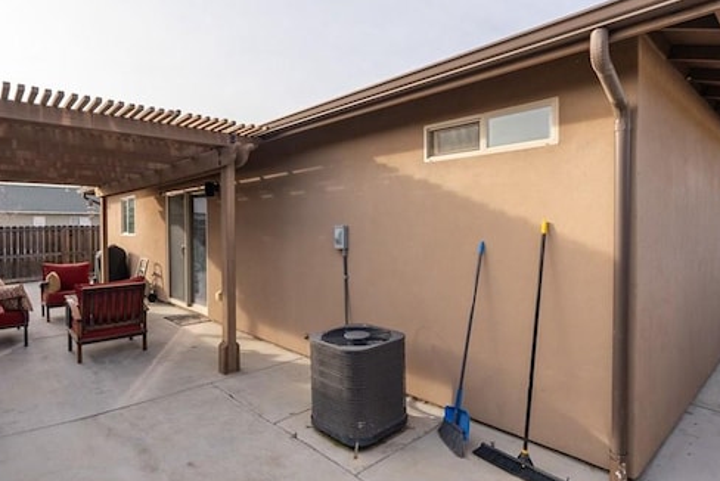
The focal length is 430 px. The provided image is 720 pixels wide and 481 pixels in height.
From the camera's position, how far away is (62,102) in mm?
3621

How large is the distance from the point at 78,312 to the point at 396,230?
4.11m

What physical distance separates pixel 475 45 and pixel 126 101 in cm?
308

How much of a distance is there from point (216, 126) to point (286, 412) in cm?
301

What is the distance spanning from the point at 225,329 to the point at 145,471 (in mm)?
2040

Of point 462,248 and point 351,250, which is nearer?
point 462,248

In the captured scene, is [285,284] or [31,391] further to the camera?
[285,284]

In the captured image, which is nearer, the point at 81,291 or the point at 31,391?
the point at 31,391

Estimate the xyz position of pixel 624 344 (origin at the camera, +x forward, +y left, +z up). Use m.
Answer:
(2.73, -1.67, -0.65)

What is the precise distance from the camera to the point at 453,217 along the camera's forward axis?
3722 millimetres

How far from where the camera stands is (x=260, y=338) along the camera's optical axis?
249 inches

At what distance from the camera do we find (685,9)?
7.49ft

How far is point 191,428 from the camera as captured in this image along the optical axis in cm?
353

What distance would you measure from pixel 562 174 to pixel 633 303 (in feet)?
3.16

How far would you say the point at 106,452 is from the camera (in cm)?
315

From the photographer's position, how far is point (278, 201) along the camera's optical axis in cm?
581

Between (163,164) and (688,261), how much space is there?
22.3ft

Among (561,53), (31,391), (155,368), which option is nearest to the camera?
(561,53)

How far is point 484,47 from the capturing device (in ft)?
9.72

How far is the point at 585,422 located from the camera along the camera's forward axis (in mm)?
2992

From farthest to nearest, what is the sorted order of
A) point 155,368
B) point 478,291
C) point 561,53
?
1. point 155,368
2. point 478,291
3. point 561,53

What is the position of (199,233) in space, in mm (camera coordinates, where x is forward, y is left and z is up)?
(7890, 2986, 132)

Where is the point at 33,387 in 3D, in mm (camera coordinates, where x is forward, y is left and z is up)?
(4393, 3385, -1515)
